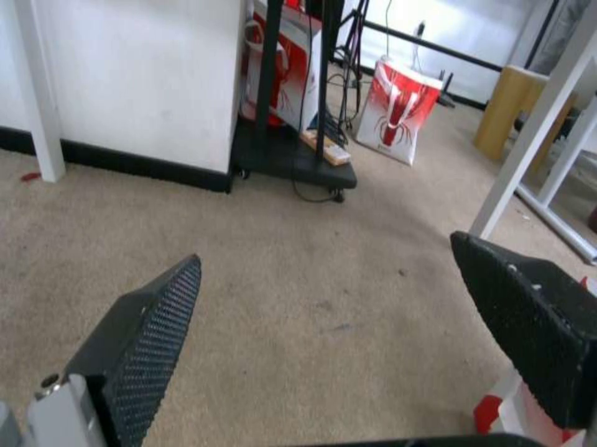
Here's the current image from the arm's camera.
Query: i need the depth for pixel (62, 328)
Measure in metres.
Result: It's 0.504 metres away.
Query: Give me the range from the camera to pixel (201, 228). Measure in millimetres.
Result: Depth: 761 millimetres.
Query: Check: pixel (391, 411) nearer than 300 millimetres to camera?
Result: No
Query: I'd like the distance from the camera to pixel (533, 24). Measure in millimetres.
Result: Pixel (533, 24) sits about 2755 millimetres away.
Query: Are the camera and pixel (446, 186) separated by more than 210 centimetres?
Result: No
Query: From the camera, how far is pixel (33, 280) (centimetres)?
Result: Somewhere near 55.4 centimetres.
